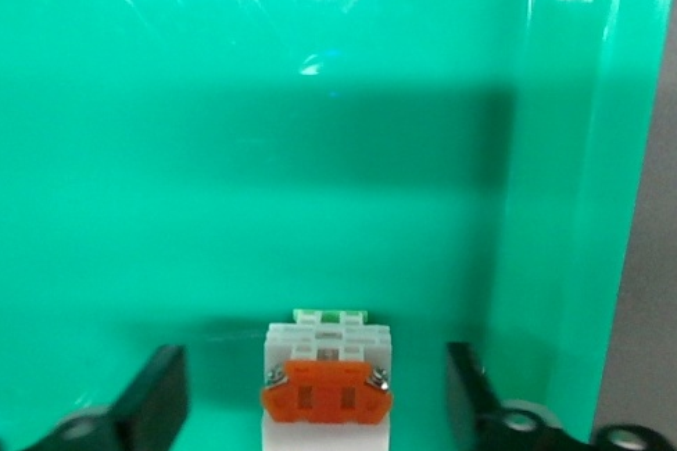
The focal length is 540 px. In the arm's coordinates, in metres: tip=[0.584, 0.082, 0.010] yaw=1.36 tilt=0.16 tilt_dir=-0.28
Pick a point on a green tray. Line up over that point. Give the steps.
Green tray: pixel (321, 122)
Spot straight below the gripper: (317, 386)
Error right in the image ≈ 0.003 m
Error up in the image ≈ 0.079 m
Image right, in the arm's axes = (cos(yaw), sin(yaw)) = (cos(1.36), sin(1.36)) = (0.209, 0.978)
Image up, in the arm's axes = (-sin(yaw), cos(yaw)) = (-0.978, 0.209)
Move = error right * image right + error up * image up = 0.003 * (0.209, 0.978) + 0.079 * (-0.978, 0.209) = (-0.077, 0.019) m
Target = tip + move = (0.584, 0.082) + (-0.077, 0.019) = (0.507, 0.101) m
Distance to move = sqrt((-0.077)^2 + 0.019^2) = 0.079 m
Lined up to begin with (within 0.02 m)? 0.079 >= 0.02, so no
